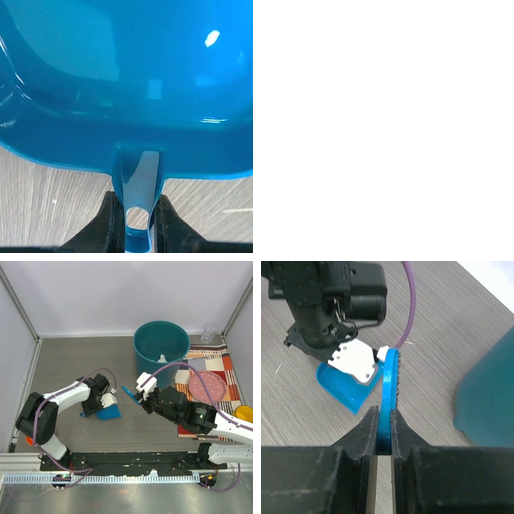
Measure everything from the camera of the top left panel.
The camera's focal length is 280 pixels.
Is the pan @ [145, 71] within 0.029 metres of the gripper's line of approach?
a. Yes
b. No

b. No

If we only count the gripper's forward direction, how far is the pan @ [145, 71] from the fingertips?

13 millimetres

